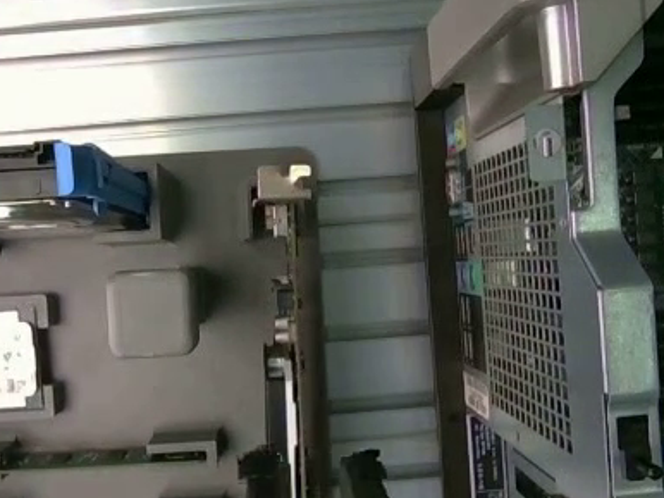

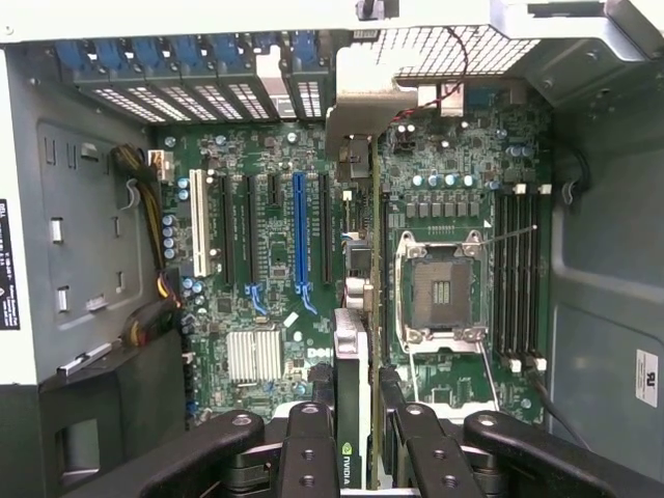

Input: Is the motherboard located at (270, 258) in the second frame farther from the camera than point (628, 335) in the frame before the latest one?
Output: Yep.
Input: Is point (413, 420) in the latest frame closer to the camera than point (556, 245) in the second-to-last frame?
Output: Yep.
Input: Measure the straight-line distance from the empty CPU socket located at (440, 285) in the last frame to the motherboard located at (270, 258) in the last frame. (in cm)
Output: Around 14.3 cm.
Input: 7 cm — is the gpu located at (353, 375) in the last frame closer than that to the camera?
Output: Nope.
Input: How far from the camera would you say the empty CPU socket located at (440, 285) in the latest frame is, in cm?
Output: Around 34.0 cm.
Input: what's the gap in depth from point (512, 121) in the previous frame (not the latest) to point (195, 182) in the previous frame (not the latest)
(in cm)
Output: Around 9.0 cm.
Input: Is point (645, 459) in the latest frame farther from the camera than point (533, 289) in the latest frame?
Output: Nope.
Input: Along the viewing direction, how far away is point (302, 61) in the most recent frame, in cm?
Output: Around 21.9 cm.
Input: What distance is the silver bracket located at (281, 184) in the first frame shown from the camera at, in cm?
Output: Around 24.4 cm.
